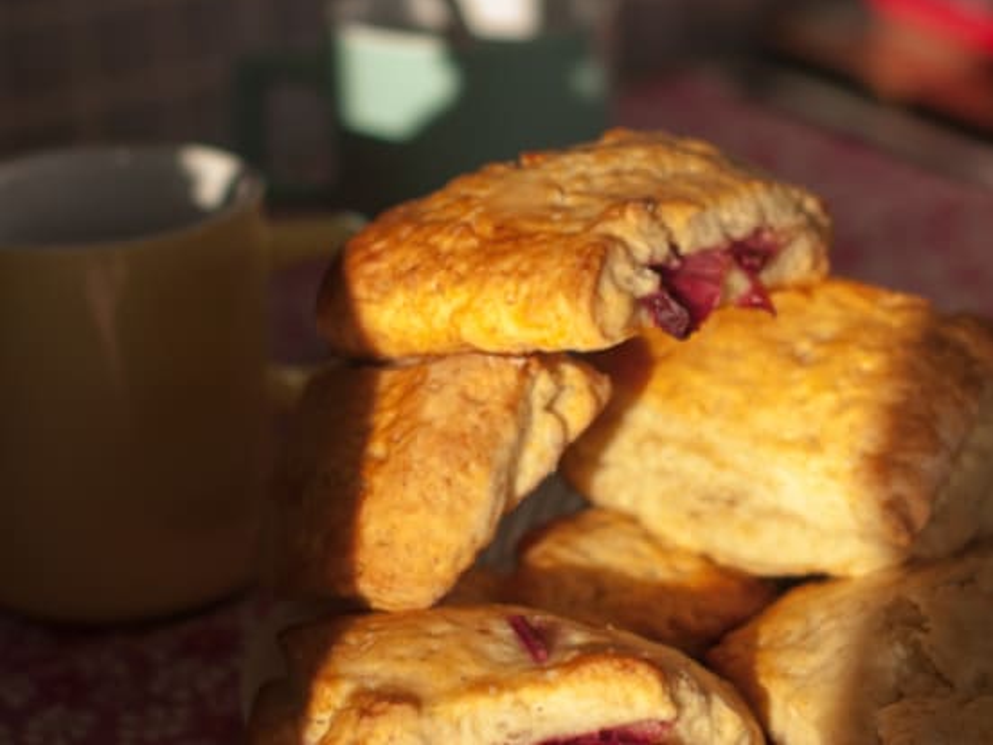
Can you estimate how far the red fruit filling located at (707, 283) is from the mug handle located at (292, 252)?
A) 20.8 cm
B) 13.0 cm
B

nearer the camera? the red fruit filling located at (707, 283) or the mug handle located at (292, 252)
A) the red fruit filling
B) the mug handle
A

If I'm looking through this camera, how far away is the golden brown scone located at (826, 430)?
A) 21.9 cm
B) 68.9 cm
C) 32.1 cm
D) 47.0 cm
D

